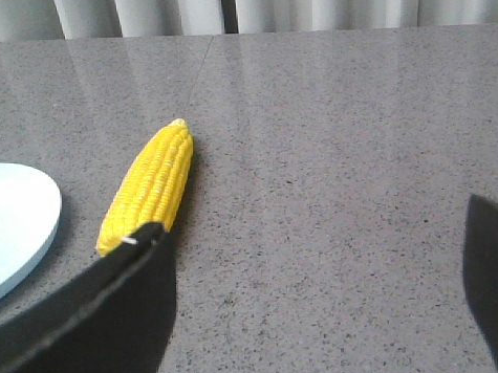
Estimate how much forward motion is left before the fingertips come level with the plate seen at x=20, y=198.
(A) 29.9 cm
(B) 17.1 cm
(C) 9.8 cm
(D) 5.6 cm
A
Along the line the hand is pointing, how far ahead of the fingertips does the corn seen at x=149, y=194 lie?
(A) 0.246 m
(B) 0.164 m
A
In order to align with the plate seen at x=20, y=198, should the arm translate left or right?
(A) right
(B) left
B
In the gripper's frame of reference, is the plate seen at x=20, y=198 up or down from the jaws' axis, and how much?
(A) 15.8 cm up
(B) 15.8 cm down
B
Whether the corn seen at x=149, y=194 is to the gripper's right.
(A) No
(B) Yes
A
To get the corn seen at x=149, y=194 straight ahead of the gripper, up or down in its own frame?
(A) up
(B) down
B
